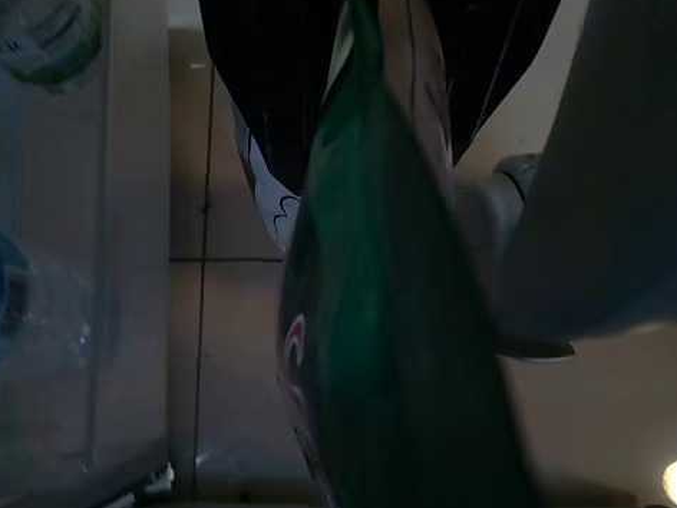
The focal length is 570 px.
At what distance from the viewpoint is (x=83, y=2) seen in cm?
22.8

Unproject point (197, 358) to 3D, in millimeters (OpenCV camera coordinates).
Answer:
(-152, 113, 605)

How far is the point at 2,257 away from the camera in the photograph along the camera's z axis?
17.9cm

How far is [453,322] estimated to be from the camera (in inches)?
2.42

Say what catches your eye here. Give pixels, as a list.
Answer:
- green packet (402, 372)

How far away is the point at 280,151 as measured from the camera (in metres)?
0.079

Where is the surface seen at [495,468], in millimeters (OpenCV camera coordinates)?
(15, 21, 55)

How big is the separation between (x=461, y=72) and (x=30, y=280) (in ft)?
0.569

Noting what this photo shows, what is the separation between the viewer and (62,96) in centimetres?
26.2

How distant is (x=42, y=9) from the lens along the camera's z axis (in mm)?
212

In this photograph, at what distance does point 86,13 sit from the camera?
23.1 centimetres

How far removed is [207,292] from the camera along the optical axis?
2.043 feet
